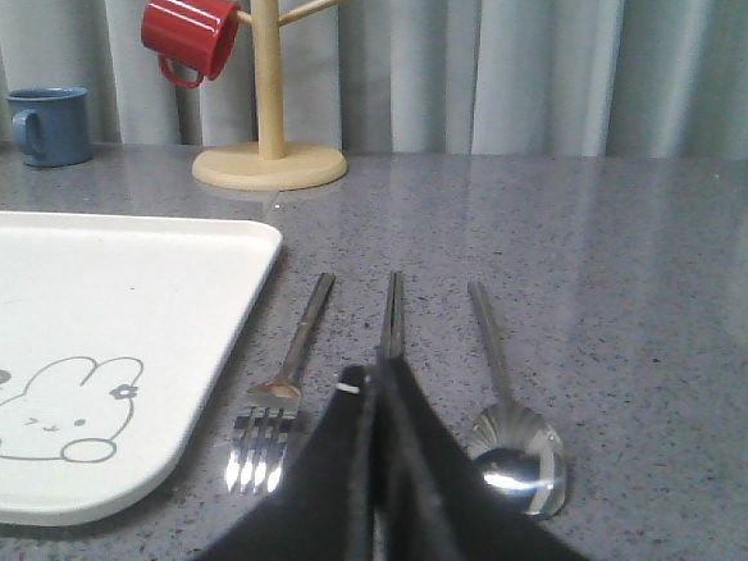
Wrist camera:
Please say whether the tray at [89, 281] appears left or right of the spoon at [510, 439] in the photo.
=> left
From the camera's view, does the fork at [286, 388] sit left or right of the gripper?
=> left
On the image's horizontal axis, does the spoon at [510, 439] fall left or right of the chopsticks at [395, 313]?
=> right
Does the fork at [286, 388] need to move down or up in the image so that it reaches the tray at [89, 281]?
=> up
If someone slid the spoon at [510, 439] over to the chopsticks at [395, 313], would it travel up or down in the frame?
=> up
